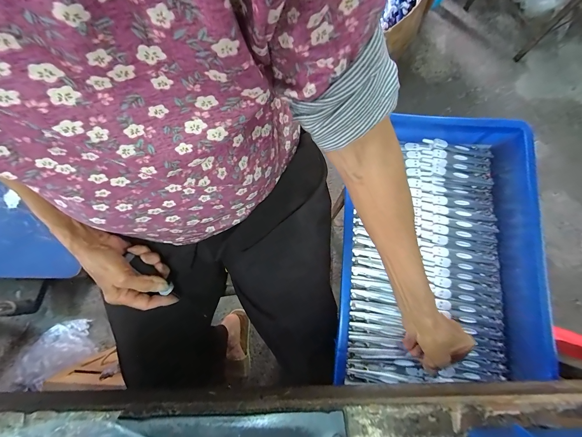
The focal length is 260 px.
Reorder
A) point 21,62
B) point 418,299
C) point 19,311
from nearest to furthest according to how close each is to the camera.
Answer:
point 21,62, point 418,299, point 19,311

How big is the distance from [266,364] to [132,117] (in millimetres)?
906

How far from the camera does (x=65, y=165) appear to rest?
20.7 cm

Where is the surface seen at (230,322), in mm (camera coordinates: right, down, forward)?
(-192, 327, 820)

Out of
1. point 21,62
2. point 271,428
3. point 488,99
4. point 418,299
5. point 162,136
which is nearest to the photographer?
point 21,62

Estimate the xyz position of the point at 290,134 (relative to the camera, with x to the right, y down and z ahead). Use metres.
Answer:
(0.000, -0.116, 0.358)

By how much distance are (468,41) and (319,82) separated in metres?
1.439

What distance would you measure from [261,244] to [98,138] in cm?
25.3

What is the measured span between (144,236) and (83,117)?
21.3 cm

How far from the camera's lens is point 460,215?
17.05 inches

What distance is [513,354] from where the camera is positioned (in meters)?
0.388

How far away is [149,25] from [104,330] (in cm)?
110.3

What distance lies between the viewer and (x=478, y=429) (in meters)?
0.244

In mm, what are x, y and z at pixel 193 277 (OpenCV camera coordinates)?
(-157, 96, 421)

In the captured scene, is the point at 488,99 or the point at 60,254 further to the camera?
the point at 488,99

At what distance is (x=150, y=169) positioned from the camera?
18.7cm

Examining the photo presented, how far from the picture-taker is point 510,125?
40.9cm

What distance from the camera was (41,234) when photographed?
0.865 metres

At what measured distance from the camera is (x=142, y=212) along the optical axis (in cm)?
26.1

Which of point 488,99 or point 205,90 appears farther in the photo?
point 488,99

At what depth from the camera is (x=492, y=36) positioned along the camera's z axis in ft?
3.962

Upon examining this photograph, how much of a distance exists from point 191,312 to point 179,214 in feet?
1.028

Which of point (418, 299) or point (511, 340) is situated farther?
point (511, 340)
